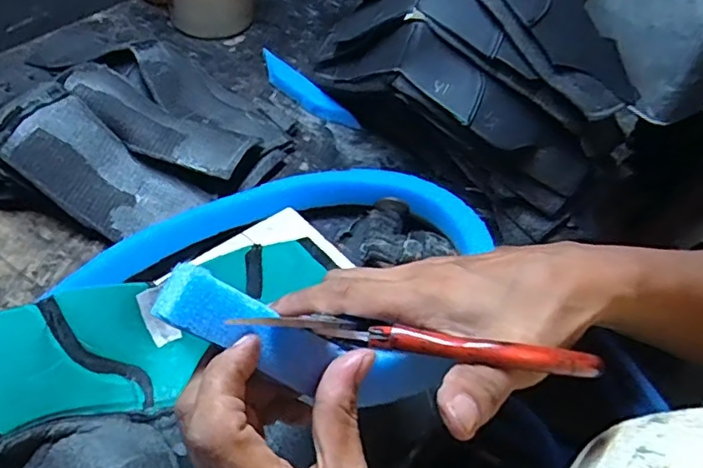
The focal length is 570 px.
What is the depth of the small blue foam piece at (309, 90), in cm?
64.3
